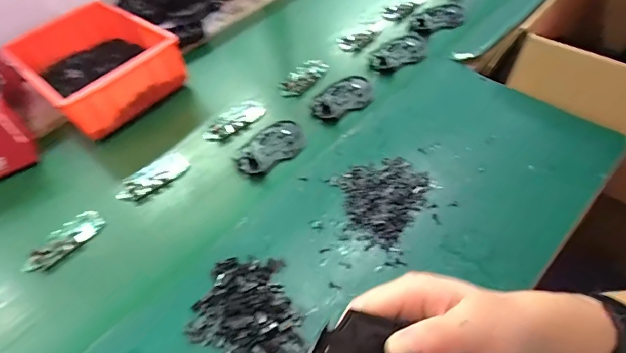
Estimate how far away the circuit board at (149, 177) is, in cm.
56.0
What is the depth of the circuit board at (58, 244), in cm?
50.5
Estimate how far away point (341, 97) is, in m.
0.617
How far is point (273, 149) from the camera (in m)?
0.569
